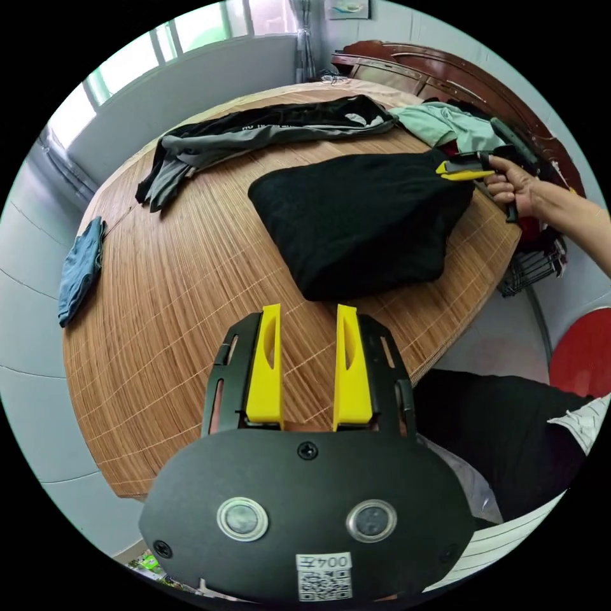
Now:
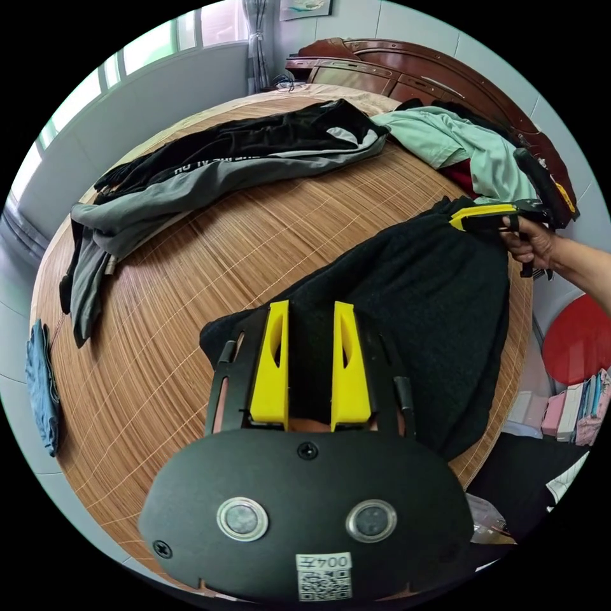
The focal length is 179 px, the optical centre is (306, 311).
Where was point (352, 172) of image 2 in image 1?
[359, 141]
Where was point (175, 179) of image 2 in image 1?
[243, 132]
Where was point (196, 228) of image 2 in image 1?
[253, 158]
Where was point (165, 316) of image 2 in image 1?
[226, 191]
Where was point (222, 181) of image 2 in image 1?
[272, 136]
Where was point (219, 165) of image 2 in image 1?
[271, 128]
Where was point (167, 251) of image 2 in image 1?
[233, 167]
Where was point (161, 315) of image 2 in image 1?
[224, 191]
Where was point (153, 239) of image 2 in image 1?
[224, 162]
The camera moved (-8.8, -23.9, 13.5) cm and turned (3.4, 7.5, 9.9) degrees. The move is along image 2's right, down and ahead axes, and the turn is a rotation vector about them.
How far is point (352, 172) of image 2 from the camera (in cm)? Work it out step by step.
Match in image 1: (359, 141)
Lens distortion: too large to triangulate
Estimated depth ≈ 32.4 cm
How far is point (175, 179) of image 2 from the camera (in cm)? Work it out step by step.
Match in image 1: (243, 132)
Lens distortion: too large to triangulate
Estimated depth ≈ 22.8 cm
